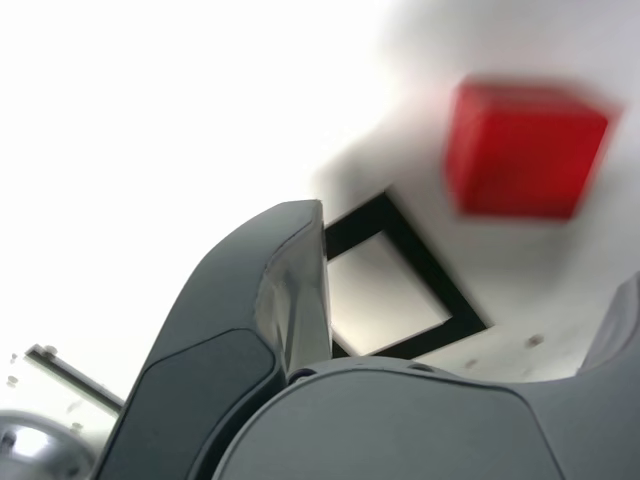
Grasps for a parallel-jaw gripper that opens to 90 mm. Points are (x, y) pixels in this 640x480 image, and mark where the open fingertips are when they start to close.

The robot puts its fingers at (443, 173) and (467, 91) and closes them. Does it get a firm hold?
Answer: No

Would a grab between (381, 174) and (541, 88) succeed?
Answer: No

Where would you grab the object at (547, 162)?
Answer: [[404, 164], [616, 120]]

